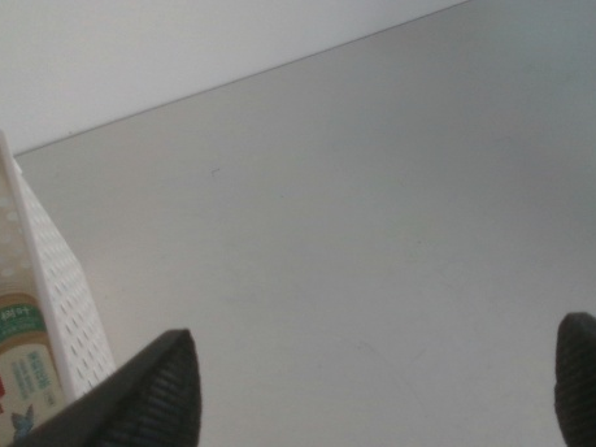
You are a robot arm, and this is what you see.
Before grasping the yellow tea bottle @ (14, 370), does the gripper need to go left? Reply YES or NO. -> YES
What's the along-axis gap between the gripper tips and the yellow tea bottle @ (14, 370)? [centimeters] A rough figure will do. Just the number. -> 21
